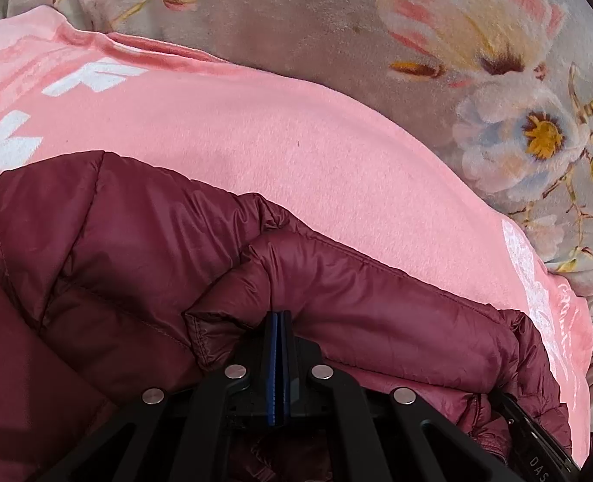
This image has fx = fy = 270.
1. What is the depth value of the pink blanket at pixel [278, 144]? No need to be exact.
17cm
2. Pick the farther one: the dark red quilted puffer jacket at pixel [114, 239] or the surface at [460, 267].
the surface at [460, 267]
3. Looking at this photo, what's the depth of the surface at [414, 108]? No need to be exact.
25cm
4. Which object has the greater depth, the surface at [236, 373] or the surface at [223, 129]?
the surface at [223, 129]
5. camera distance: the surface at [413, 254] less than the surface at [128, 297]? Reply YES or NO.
NO
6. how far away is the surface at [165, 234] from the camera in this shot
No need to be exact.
10cm
